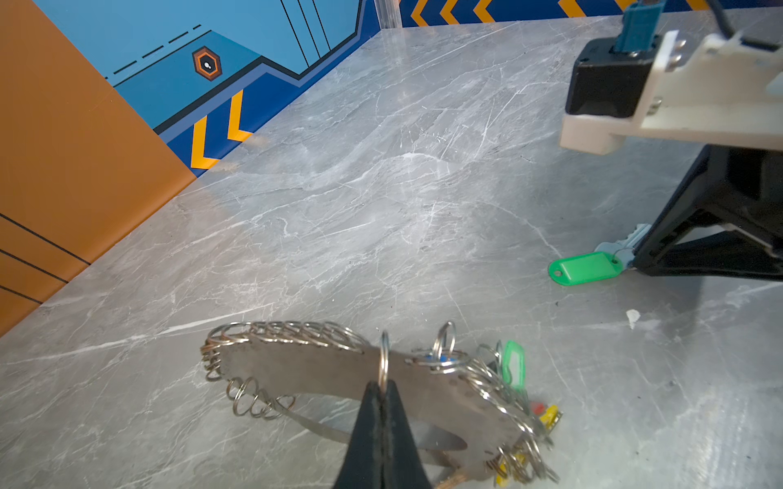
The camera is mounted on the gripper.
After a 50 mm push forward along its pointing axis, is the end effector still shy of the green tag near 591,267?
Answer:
Yep.
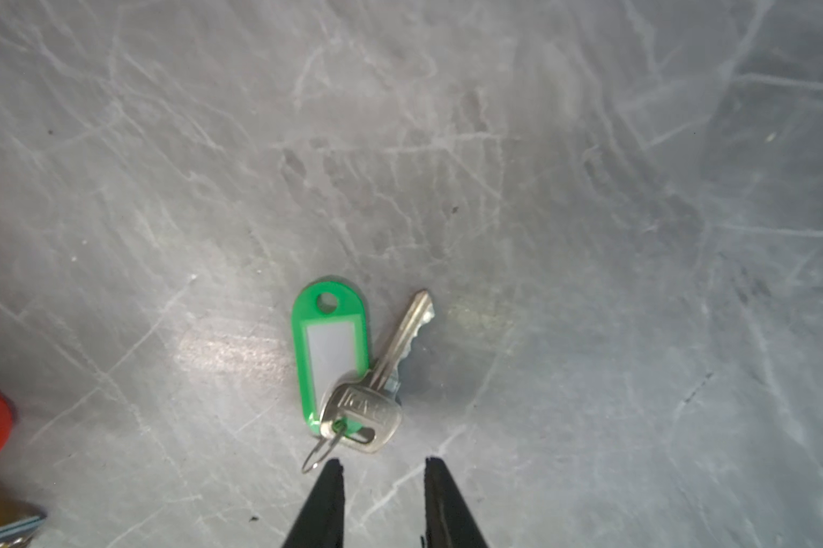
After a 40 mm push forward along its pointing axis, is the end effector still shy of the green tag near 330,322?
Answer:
Nope.
